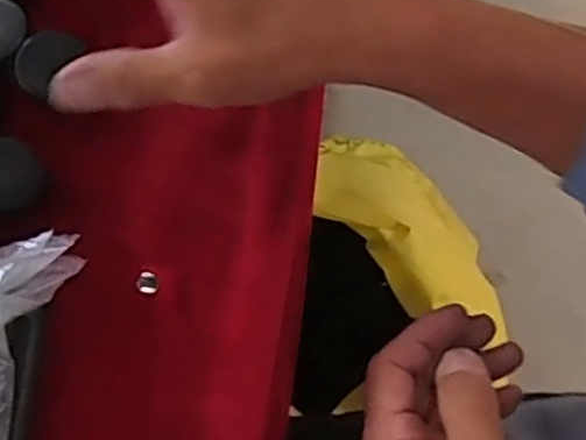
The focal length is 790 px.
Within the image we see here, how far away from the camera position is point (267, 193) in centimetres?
34.8

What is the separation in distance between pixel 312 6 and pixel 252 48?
27 mm

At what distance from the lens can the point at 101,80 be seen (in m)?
0.303

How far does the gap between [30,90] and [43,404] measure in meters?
0.138

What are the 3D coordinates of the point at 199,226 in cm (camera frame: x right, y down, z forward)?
(-4.1, 0.3, 34.1)

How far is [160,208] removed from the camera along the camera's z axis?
34.1 centimetres

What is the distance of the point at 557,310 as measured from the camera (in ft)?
3.540

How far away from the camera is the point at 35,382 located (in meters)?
0.318

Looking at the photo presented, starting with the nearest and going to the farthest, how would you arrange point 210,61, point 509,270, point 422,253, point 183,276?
1. point 210,61
2. point 183,276
3. point 422,253
4. point 509,270

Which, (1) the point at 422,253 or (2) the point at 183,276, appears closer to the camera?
(2) the point at 183,276

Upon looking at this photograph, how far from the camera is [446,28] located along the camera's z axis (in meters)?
0.306

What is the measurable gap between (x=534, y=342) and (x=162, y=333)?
33.70 inches

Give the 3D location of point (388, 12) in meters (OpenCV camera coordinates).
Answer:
(0.036, -0.079, 0.301)

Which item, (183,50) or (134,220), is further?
(134,220)

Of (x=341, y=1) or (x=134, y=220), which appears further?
(x=134, y=220)

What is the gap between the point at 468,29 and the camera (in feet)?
1.020

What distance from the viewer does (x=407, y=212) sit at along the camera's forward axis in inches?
28.87

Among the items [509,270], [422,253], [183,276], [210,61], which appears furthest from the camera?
[509,270]

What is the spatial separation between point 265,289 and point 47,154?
0.368 ft

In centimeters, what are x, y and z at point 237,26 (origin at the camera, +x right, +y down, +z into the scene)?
(-2.1, -7.2, 28.8)

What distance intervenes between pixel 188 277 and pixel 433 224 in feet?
1.529

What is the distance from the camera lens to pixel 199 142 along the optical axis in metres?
0.347

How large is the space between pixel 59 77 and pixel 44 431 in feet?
0.469
